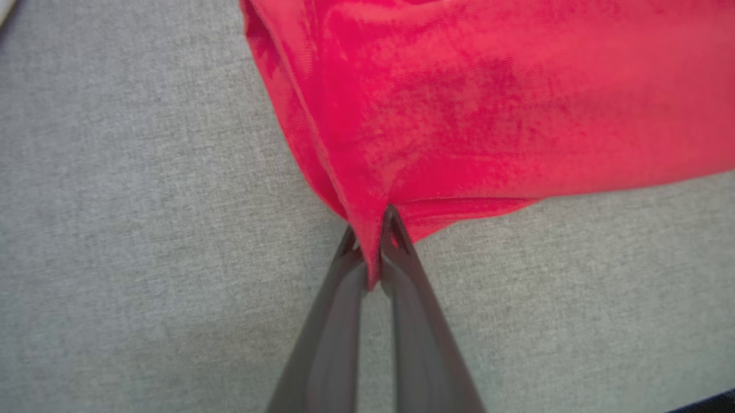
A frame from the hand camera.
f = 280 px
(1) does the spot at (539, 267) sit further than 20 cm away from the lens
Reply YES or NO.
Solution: NO
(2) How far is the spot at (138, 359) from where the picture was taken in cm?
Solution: 10.1 cm
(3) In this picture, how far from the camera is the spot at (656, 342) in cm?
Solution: 10.7 cm
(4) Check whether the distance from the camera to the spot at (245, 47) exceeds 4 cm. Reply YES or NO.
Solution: YES
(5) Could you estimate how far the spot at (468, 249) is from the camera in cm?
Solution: 10.1 cm
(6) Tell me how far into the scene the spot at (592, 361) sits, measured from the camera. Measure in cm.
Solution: 10.7 cm
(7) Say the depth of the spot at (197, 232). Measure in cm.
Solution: 10.0 cm
